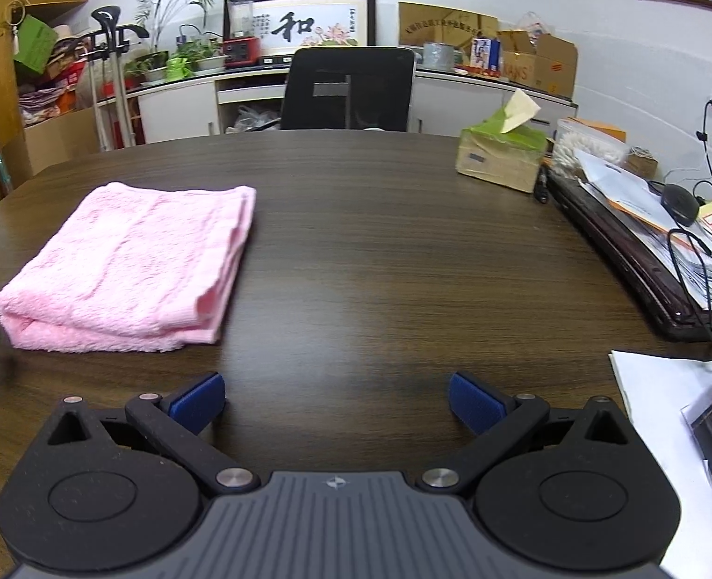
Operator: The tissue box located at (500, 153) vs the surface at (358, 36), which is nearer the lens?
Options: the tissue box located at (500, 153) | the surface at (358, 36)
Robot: the tissue box located at (500, 153)
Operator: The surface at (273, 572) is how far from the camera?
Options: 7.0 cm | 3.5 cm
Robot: 3.5 cm
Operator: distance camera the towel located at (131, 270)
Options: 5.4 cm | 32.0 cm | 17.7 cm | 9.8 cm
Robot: 17.7 cm
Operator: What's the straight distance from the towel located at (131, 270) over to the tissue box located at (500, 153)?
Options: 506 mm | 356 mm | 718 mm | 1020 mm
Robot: 356 mm
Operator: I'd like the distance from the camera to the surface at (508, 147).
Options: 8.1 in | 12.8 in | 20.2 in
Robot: 12.8 in
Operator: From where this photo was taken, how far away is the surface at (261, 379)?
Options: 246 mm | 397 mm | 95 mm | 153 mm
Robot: 153 mm
